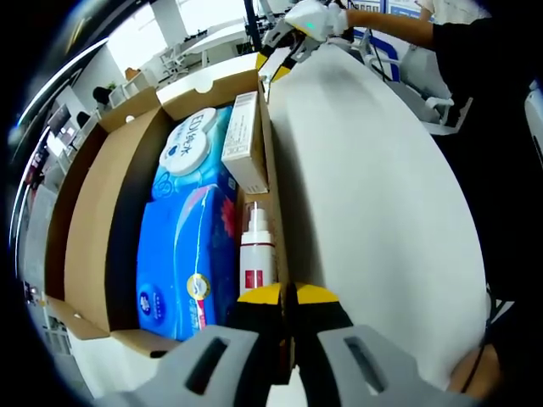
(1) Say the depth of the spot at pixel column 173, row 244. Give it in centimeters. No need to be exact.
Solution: 12cm
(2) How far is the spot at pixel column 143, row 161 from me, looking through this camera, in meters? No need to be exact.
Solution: 0.16m
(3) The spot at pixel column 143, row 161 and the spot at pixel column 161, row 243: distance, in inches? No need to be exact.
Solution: 4in
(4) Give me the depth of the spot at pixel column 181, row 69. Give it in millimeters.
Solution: 2327mm
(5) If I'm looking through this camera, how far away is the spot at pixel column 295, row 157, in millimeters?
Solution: 221mm
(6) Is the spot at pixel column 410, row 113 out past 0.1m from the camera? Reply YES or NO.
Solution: YES
